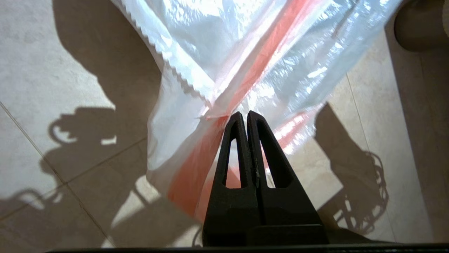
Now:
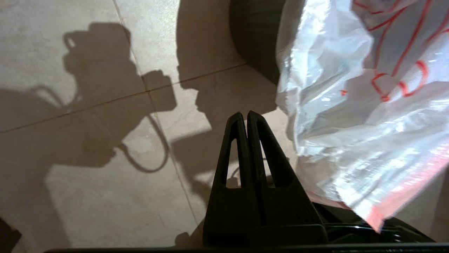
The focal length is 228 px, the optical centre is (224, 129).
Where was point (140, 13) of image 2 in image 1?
[36, 108]
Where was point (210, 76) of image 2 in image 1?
[133, 147]
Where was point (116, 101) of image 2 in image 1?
[28, 204]
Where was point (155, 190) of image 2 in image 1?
out of view
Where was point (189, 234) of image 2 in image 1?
out of view
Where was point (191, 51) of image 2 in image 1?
[104, 129]
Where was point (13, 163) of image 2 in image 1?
out of view
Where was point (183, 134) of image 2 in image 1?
[121, 217]
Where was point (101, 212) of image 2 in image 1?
out of view
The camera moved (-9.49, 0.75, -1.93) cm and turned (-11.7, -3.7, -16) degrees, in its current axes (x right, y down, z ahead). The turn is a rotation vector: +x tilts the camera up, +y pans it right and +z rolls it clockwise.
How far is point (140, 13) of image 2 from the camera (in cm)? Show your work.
In image 1: (36, 108)
Lens distortion: small
Corrected for the turn = (36, 108) rotated by (11.7, 3.7, 16) degrees = (68, 11)
Disparity in x = 68 - 140 = -72 px
Pixels from centre = 68 - 224 = -156 px
Depth = (focal length * move right - pixels from centre * move ahead) / disparity = (228 * (-9.49) - (-156) * (-1.93)) / (-72) = (-2163.72 - 301.08) / (-72) = -2464.8 / (-72) = 34.2 cm
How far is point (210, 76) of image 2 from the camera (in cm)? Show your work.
In image 1: (133, 147)
Lens distortion: small
Corrected for the turn = (133, 147) rotated by (11.7, 3.7, 16) degrees = (153, 77)
Disparity in x = 153 - 210 = -57 px
Pixels from centre = 153 - 224 = -71 px
Depth = (focal length * move right - pixels from centre * move ahead) / disparity = (228 * (-9.49) - (-71) * (-1.93)) / (-57) = (-2163.72 - 137.03) / (-57) = -2300.75 / (-57) = 40.4 cm
